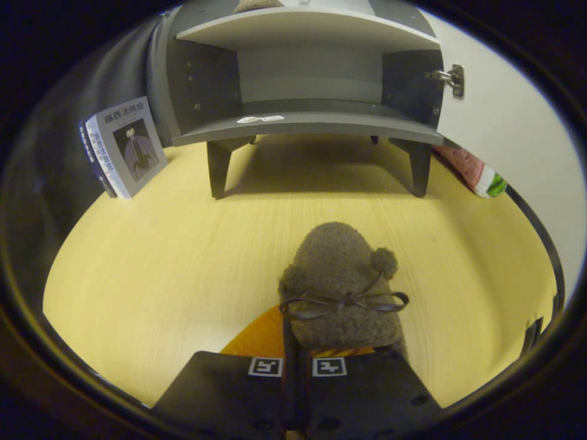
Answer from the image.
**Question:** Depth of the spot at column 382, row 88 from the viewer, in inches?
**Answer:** Close to 14.3 inches.

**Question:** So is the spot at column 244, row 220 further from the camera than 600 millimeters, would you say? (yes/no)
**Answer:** no

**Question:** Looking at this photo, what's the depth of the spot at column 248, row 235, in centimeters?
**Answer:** Estimated at 25.5 centimeters.

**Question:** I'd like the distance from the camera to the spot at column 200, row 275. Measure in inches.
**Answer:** Close to 8.3 inches.

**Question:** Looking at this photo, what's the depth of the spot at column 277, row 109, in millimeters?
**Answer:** Estimated at 276 millimeters.

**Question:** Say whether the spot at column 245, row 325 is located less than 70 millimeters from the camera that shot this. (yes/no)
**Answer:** no

